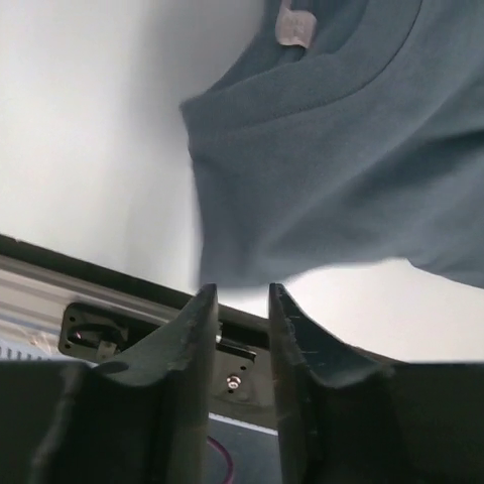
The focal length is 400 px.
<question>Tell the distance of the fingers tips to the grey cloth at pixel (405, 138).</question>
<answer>Looks like 18.7 centimetres.</answer>
